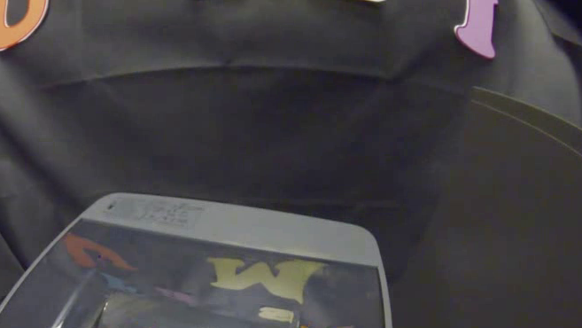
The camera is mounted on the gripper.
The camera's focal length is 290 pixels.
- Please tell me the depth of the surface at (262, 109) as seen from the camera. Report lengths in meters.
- About 0.557 m.
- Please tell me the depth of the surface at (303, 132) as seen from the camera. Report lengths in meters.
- About 0.580 m.
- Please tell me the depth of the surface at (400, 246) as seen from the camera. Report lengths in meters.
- About 0.720 m.
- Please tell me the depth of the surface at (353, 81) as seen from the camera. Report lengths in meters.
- About 0.530 m.
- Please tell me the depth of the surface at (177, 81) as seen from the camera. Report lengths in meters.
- About 0.520 m.
